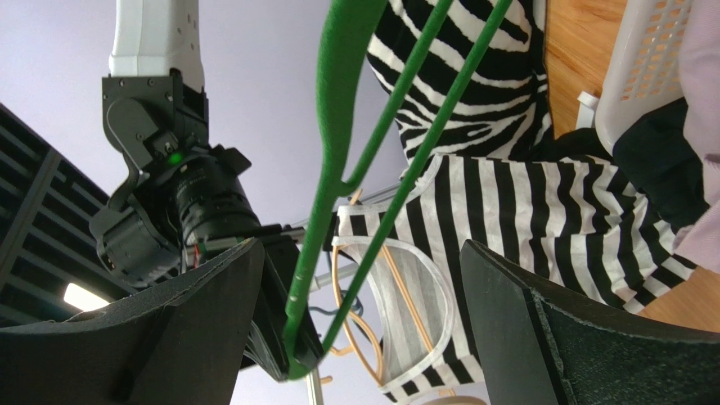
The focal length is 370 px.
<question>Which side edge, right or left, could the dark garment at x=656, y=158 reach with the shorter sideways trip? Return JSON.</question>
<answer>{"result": "right"}</answer>
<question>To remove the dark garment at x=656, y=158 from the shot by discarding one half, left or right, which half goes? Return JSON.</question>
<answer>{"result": "right"}</answer>
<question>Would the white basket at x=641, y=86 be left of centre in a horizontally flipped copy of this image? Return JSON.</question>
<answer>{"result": "yes"}</answer>
